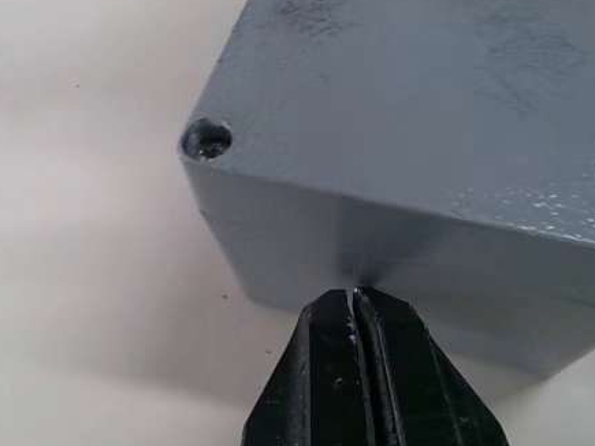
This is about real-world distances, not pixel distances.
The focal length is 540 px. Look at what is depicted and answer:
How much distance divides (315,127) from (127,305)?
0.075 meters

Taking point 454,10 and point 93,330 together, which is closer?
point 454,10

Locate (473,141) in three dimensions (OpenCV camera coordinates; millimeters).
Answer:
(26, -12, 79)

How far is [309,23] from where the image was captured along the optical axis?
0.304 ft

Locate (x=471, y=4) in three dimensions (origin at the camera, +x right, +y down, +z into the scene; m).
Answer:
(0.029, -0.037, 0.093)

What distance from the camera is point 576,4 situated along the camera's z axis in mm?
92

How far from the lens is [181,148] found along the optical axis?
0.257ft

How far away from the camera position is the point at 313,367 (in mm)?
70

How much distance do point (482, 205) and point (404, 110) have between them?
20 millimetres

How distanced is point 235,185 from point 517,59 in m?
0.049

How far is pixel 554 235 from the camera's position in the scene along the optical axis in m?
0.070

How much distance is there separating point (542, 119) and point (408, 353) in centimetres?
4.0

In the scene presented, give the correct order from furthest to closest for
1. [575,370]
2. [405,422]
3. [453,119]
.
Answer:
[575,370] → [453,119] → [405,422]

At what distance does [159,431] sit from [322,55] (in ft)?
0.280

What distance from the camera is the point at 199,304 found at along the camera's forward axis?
12.9cm

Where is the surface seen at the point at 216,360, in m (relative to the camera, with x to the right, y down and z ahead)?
(-0.019, 0.032, 0.123)

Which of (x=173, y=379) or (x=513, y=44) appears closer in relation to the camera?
(x=513, y=44)

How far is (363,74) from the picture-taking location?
8.7 cm

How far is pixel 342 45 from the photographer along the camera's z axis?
0.090 m

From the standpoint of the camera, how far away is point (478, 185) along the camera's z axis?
0.075m

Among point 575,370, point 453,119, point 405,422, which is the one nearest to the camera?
point 405,422

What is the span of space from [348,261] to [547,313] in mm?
34

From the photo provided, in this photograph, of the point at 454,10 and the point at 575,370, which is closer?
the point at 454,10
